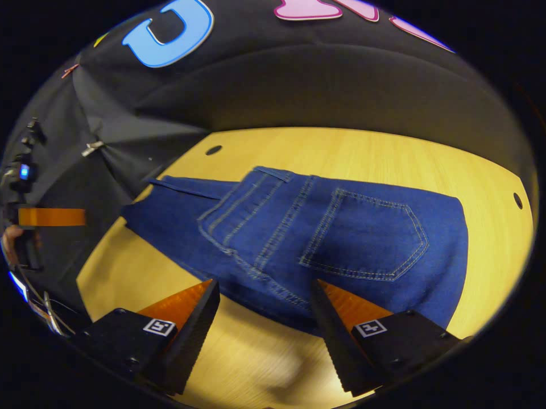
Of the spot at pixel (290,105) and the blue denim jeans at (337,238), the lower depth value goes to the blue denim jeans at (337,238).
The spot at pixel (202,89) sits 369 mm from the camera.
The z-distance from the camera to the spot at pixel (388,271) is 146 mm.
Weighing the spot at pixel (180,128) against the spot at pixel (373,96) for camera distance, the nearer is the spot at pixel (373,96).
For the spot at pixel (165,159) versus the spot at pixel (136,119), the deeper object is the spot at pixel (165,159).
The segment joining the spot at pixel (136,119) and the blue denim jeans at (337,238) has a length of 728 mm.
